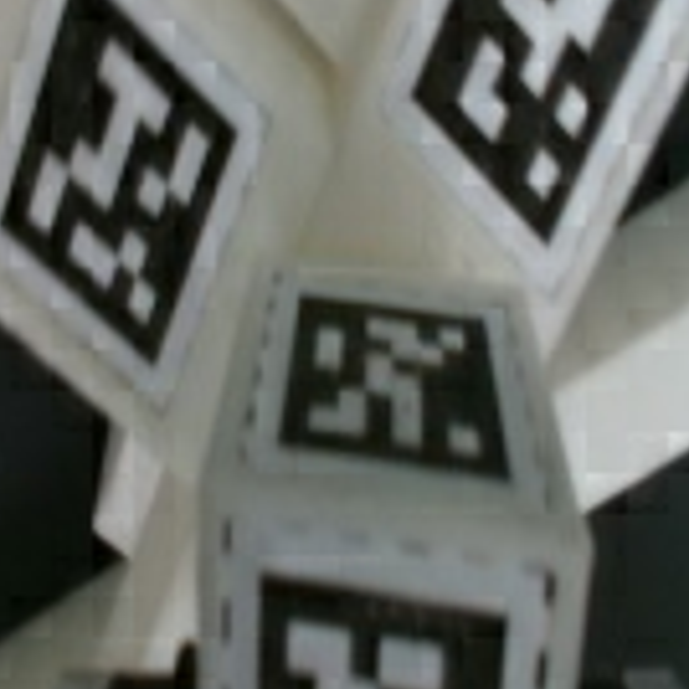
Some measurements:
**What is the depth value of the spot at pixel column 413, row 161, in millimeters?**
99 millimeters.

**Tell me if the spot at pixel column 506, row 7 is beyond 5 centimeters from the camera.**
Yes.

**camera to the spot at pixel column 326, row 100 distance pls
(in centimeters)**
9.9 centimeters.

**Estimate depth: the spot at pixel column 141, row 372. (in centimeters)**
10.3 centimeters.

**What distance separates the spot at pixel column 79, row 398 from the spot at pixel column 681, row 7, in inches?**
6.1 inches.

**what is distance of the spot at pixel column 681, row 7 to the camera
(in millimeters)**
96 millimeters.

